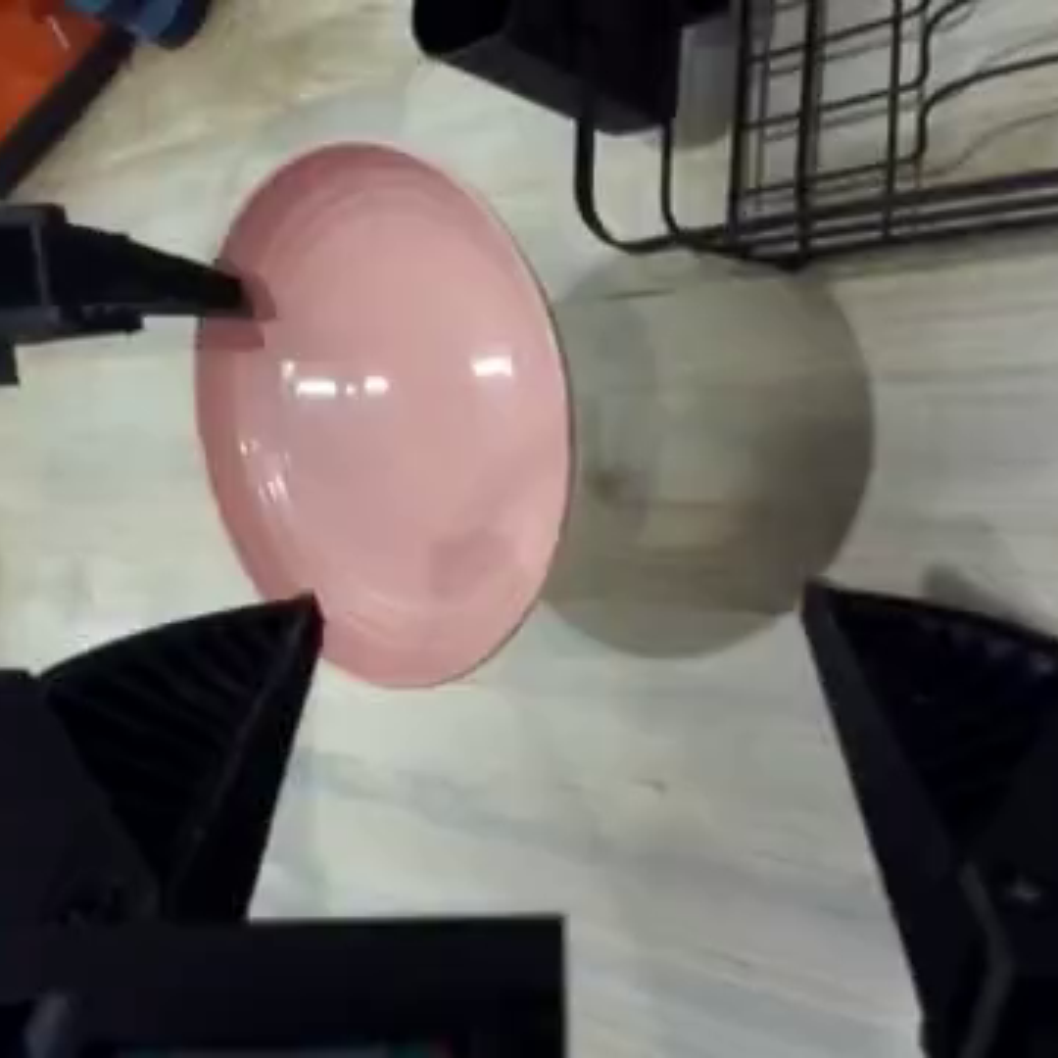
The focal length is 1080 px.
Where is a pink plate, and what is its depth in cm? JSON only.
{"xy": [380, 398], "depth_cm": 35.1}
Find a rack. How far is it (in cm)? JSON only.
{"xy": [941, 119], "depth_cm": 39.7}
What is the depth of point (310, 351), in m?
0.37
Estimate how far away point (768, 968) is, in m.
0.41
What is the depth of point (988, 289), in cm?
38.2
